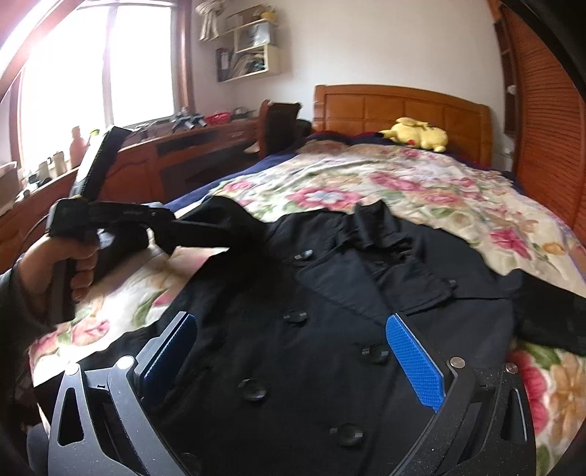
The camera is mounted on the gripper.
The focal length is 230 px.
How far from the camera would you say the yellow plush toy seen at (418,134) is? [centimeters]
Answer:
111.5 cm
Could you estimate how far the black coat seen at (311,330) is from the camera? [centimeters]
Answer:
23.3 cm
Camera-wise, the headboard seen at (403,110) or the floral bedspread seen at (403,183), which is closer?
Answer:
the floral bedspread
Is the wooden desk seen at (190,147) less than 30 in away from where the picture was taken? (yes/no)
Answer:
no
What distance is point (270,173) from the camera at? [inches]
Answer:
33.8 in
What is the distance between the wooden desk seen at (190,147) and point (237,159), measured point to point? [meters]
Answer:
0.397 m
